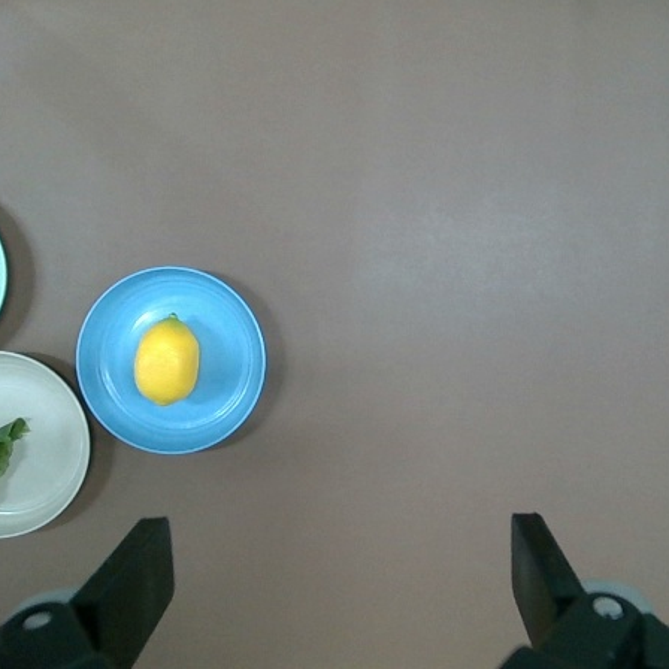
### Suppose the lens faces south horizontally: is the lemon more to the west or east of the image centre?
east

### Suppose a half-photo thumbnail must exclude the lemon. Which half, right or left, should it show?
right

